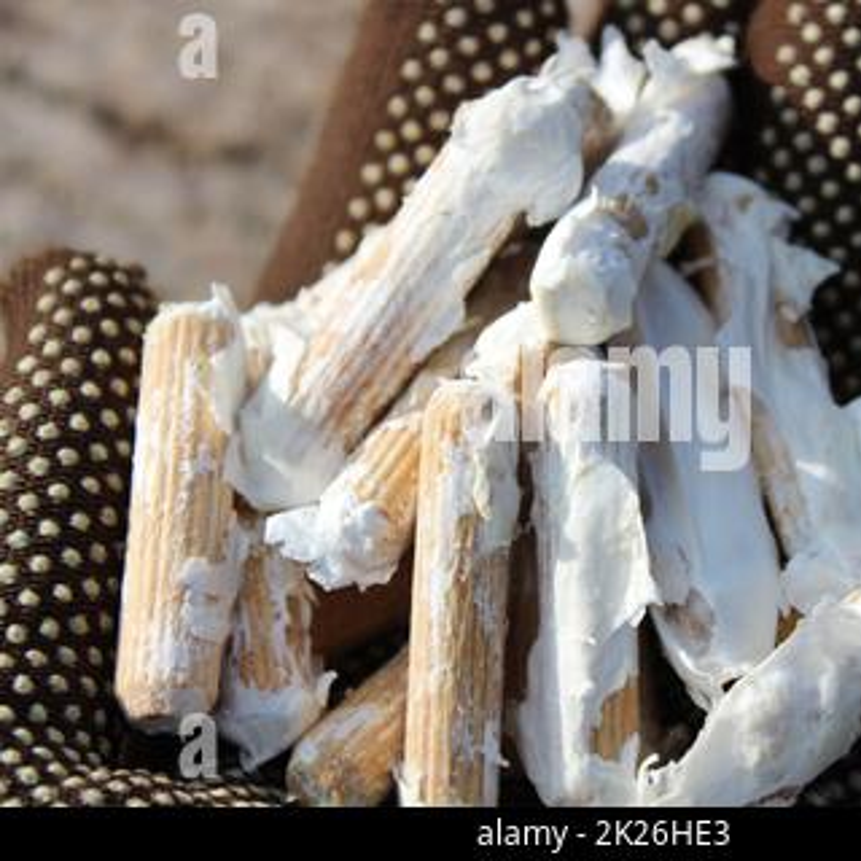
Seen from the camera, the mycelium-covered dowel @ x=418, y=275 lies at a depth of 256 millimetres.
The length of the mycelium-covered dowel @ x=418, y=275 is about 43 millimetres.
